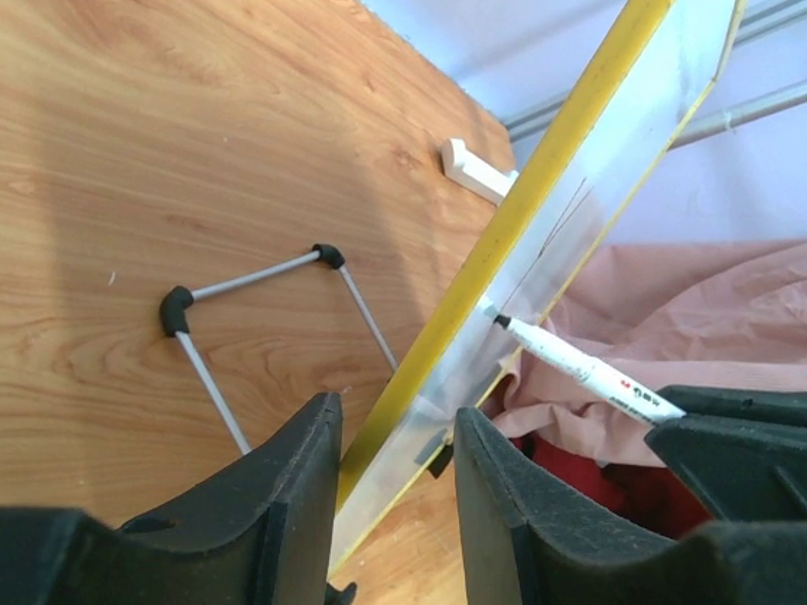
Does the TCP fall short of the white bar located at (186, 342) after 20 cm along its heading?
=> No
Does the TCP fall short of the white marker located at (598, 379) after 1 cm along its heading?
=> Yes
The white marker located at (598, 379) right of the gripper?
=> Yes
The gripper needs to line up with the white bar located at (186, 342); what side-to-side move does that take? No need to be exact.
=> Left 10 cm
